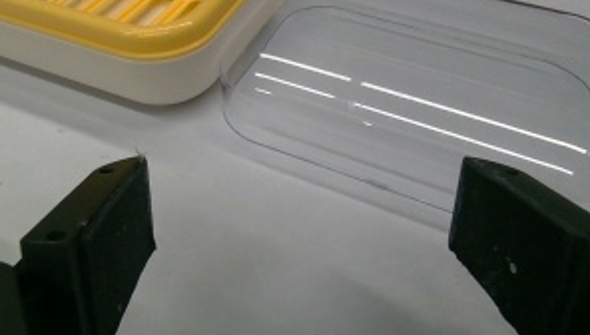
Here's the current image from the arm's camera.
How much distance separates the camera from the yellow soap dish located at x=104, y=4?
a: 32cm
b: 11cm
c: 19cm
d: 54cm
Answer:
c
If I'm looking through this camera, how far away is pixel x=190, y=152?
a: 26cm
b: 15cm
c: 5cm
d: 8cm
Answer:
b
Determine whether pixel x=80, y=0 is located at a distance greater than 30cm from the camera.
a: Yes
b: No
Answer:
b
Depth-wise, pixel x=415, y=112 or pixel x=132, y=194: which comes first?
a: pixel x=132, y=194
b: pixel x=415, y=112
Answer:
a
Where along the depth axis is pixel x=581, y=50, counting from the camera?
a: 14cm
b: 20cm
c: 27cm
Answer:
b
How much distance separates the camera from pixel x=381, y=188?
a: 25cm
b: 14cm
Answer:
b
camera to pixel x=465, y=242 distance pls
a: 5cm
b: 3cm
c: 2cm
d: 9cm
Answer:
d
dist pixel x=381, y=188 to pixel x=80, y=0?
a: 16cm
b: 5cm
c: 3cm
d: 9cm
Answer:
a
